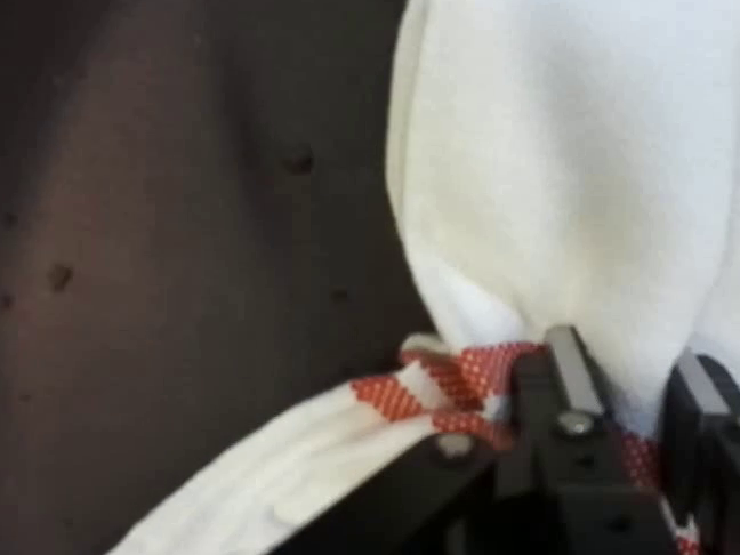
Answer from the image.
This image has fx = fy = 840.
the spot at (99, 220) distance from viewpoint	16.8 cm
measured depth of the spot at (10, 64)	16.2 cm
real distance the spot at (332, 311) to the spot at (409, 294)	1.6 cm
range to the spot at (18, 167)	16.5 cm
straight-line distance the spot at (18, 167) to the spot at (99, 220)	1.7 cm
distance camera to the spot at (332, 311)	17.6 cm
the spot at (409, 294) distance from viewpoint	17.6 cm
